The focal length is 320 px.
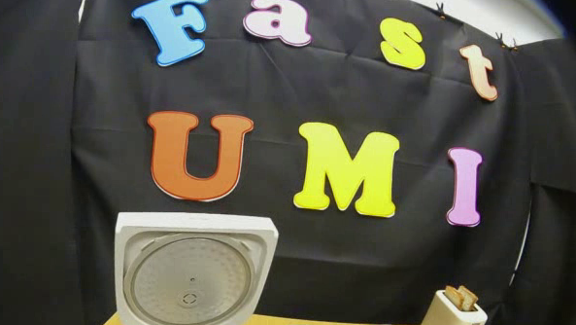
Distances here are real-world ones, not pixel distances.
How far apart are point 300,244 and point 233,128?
16.69 inches

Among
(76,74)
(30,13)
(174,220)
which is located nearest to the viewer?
(174,220)

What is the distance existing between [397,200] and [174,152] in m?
0.701

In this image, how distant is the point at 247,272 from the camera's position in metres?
0.425

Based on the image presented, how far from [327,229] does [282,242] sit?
0.473ft

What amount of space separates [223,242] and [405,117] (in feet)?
2.640

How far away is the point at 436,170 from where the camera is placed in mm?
952

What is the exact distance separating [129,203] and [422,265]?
969 mm

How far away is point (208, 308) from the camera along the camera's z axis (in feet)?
1.379

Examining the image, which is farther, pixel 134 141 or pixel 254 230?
pixel 134 141

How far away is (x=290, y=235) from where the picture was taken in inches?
34.57

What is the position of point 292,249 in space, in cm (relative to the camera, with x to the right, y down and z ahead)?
(2.2, 28.0, 87.4)

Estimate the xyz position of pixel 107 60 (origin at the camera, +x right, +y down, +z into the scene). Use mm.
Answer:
(-534, -406, 837)

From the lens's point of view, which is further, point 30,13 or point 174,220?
point 30,13

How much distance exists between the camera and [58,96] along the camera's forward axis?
717 mm

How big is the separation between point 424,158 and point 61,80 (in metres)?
1.156

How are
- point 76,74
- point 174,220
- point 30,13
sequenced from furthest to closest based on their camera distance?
point 76,74
point 30,13
point 174,220

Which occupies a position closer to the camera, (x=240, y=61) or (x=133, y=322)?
(x=133, y=322)

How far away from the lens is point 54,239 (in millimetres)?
667

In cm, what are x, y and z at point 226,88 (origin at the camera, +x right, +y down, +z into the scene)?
(-16.7, -25.6, 90.1)

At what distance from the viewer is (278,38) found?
3.063 feet

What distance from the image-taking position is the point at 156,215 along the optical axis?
364 mm

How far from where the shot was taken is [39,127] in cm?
64.1
